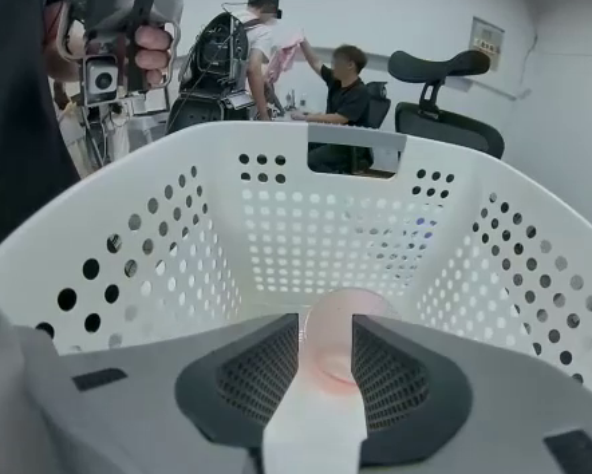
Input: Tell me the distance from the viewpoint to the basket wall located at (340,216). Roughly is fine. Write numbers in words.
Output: Nineteen centimetres
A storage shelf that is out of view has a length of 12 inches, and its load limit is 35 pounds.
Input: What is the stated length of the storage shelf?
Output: 12 inches
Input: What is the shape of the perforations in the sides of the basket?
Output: The perforations are round.
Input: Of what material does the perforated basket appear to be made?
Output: Plastic
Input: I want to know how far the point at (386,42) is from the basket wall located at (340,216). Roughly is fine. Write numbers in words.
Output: Two hundred fifty-eight centimetres
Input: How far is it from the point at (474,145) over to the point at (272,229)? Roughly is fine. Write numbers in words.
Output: Sixty-nine centimetres
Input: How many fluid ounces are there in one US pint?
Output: 16 fluid ounces
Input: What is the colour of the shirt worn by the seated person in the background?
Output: Black
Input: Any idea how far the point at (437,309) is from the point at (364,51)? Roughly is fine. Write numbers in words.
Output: Two hundred fifty-eight centimetres
